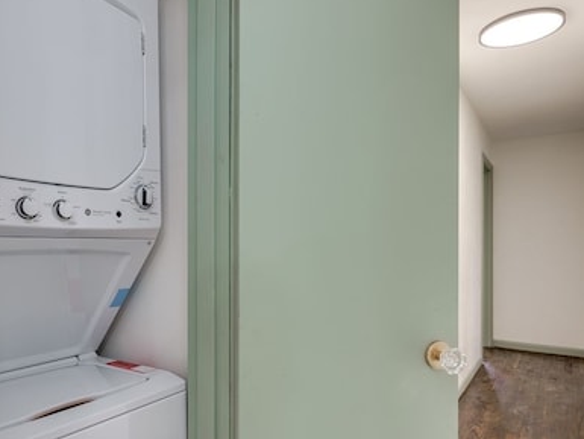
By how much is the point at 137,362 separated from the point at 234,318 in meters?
0.53

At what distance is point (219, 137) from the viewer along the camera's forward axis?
0.82 metres

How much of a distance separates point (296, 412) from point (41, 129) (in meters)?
0.76

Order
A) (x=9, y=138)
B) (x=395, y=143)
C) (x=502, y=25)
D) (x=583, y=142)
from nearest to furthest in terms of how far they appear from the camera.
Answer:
(x=9, y=138) < (x=395, y=143) < (x=502, y=25) < (x=583, y=142)

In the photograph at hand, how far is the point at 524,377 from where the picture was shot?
427 cm

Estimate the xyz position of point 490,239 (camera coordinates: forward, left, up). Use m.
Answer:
(5.50, -2.23, -0.24)

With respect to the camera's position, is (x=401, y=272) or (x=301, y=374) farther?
(x=401, y=272)

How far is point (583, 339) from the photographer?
201 inches

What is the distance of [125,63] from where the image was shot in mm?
1033

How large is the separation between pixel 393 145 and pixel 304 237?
35cm

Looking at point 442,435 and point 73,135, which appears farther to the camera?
point 442,435

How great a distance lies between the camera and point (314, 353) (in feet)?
2.94

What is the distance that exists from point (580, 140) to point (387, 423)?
5.17 meters

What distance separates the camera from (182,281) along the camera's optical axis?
1097 mm

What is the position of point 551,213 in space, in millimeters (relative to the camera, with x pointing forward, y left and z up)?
(5274, -2734, 50)

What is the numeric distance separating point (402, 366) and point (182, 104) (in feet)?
2.73

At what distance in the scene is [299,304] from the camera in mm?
873

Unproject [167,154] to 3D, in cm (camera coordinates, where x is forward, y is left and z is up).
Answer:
(115, 33, 17)

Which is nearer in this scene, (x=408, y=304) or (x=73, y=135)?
(x=73, y=135)

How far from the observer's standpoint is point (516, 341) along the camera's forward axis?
5394 millimetres

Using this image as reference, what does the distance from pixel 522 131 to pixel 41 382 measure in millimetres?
5337

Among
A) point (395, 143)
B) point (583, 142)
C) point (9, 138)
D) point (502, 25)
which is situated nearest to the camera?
point (9, 138)

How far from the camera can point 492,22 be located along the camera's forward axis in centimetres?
274
